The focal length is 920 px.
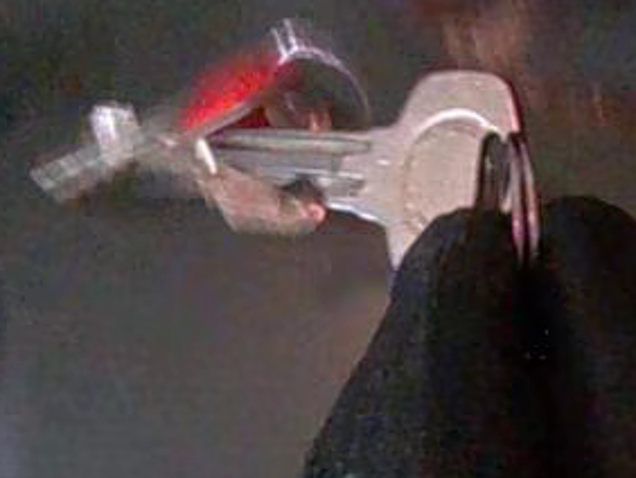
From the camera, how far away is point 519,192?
0.097 metres

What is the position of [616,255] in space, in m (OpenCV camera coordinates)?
(0.026, 0.002, 0.079)

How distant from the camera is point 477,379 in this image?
6.9 cm

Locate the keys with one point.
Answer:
[280, 149]

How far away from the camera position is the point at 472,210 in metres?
0.092

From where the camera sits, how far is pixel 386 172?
0.121 metres

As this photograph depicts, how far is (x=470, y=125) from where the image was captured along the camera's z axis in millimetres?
115

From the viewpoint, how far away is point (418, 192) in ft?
0.400

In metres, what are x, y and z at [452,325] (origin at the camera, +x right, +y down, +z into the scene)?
(0.011, 0.007, 0.073)

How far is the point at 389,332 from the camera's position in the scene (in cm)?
7.6

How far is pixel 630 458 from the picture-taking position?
0.202 feet
